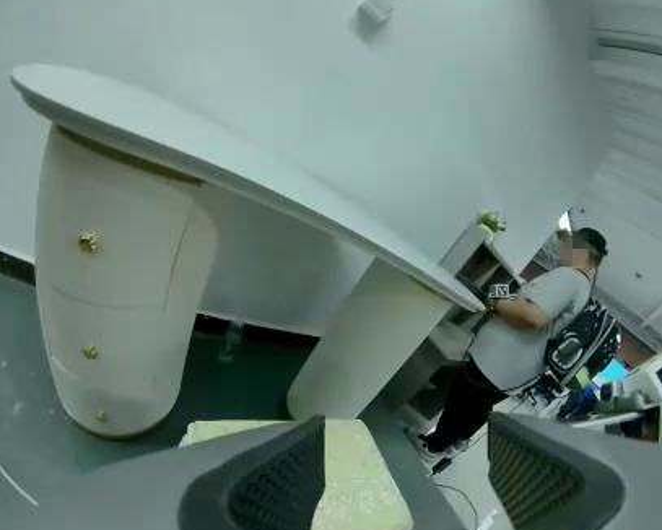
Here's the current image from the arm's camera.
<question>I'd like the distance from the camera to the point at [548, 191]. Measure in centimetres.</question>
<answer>126.7</answer>
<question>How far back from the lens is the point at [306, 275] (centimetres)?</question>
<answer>107.8</answer>
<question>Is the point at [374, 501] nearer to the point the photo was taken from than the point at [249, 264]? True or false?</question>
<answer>True</answer>
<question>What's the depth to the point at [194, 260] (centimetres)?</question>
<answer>45.9</answer>
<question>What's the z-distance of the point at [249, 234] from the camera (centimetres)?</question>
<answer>91.0</answer>
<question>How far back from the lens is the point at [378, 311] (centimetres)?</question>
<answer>66.5</answer>
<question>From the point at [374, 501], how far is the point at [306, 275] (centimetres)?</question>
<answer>86.3</answer>
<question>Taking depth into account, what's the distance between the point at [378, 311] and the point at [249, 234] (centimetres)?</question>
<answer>54.0</answer>
